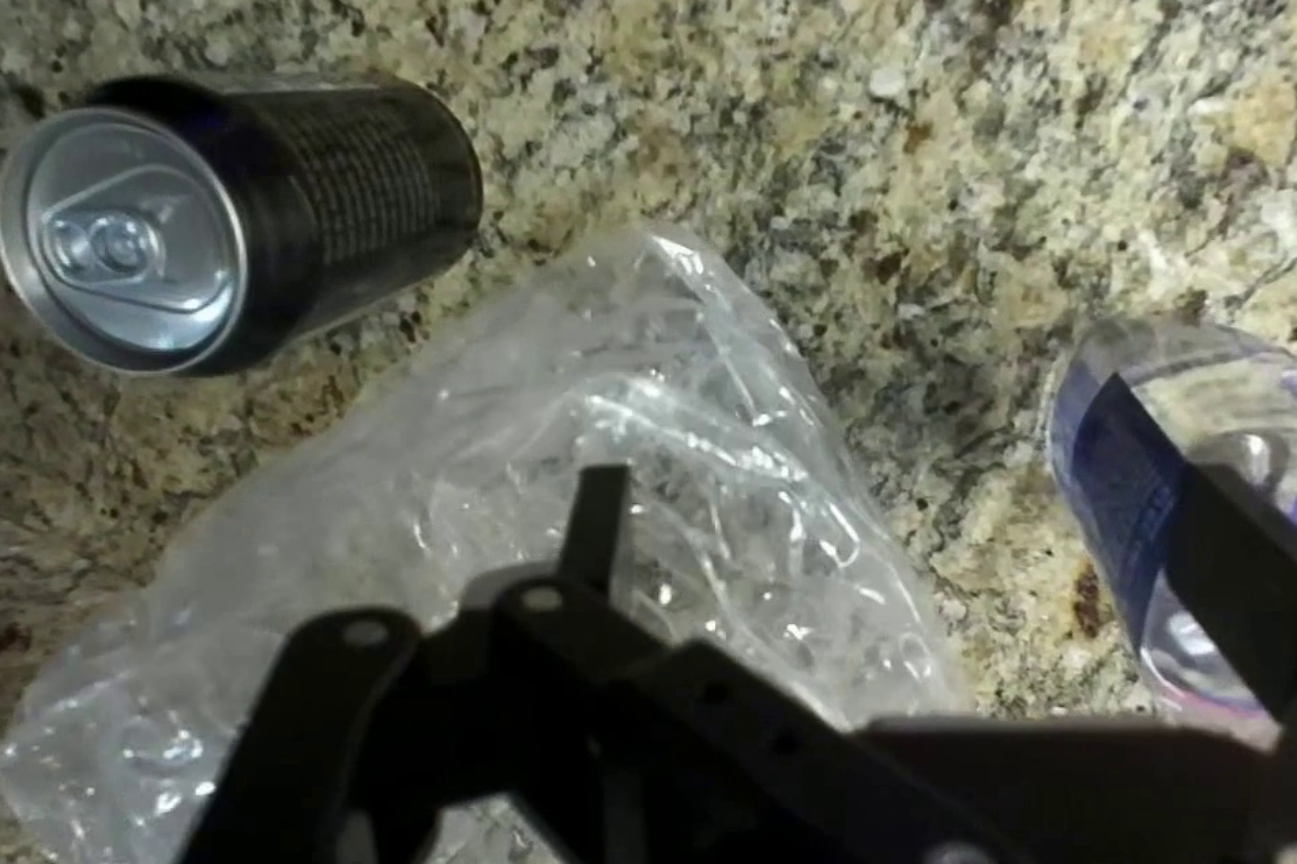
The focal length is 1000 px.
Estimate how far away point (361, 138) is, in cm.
24.0
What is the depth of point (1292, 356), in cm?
27.6
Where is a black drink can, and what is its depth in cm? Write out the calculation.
Pixel: (367, 181)
Edges: (238, 76), (238, 371)
Size in pixels = 371 - 76 = 295 px
Real size ≈ 6.3 cm
Distance = focal length · real size / size in pixels = 1000 · 6.3 / 295 = 21.4 cm
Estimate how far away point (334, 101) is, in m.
0.24
